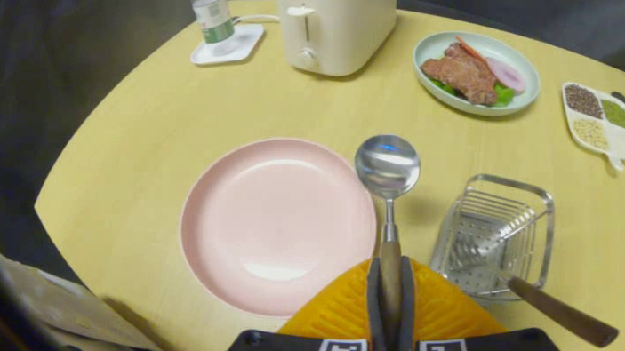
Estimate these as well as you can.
Measured point to point, the pink plate located at (x=274, y=225) and the point at (x=622, y=122) are 55.6 centimetres apart.
The pink plate located at (x=274, y=225) sits 31.3 centimetres from the camera.
Checking the point at (x=517, y=249) against the worktop located at (x=158, y=109), the one with less depth is the point at (x=517, y=249).
